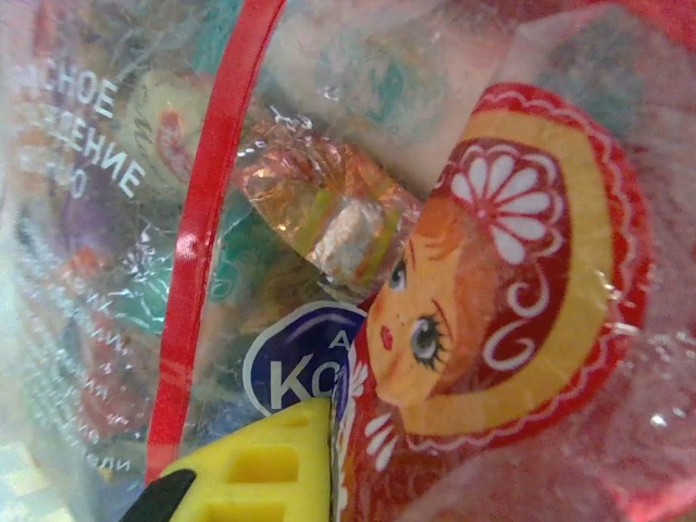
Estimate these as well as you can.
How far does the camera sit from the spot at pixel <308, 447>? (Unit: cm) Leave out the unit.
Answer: 7
